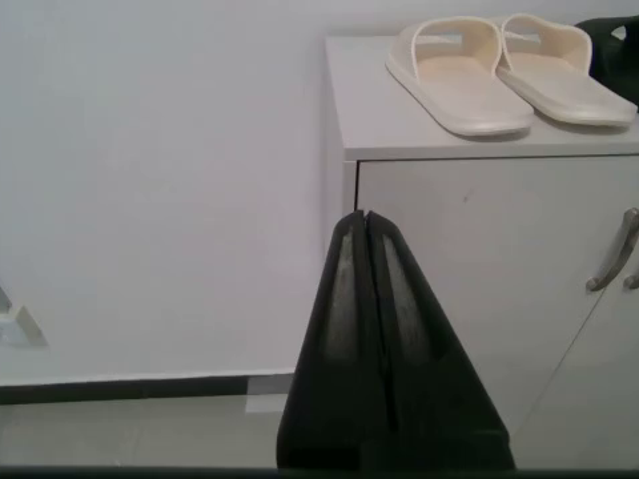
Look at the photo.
Operator: The surface at (196, 27) and the surface at (591, 49): which one is nearer to the camera?
Robot: surface at (591, 49)
Operator: Depth of the surface at (264, 270) from the viewer (mm)? No need to be exact.
Robot: 685
Operator: The surface at (197, 72) closer than the surface at (404, 115)? (Y/N)
Robot: N
Operator: From this vantage point, how far off is the surface at (631, 426) (mm)? No need to be exact.
Robot: 557
